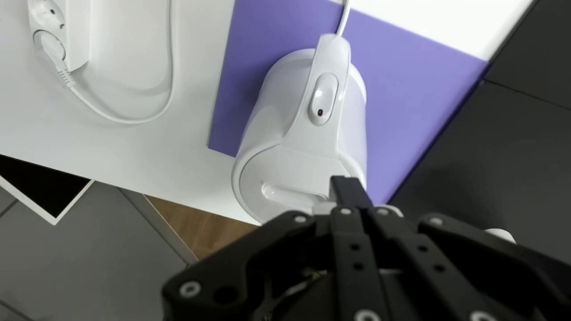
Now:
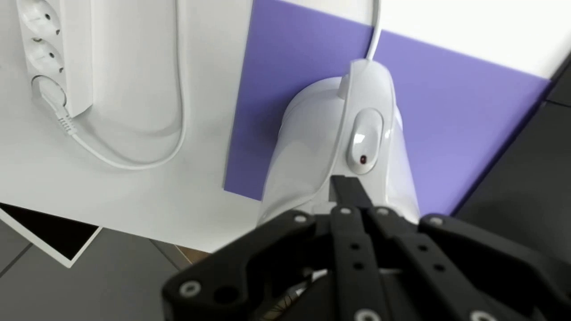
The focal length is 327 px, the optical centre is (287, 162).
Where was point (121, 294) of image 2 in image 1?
[103, 253]
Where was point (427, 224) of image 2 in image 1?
on the gripper
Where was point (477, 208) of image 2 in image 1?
[427, 172]
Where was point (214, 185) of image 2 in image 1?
[199, 143]
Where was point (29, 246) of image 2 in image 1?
[16, 201]
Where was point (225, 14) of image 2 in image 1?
out of view
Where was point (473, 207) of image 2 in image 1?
[423, 172]
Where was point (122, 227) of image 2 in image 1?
[111, 180]
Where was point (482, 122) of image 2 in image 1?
[432, 96]
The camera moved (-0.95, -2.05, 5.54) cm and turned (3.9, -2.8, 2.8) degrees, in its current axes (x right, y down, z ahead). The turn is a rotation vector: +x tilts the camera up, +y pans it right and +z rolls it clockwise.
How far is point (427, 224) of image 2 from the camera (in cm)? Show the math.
Match in image 1: it moves with the camera, so can't triangulate
Estimated depth: about 11.9 cm
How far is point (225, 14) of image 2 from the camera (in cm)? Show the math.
Match in image 1: out of view, so can't triangulate
Estimated depth: about 32.5 cm
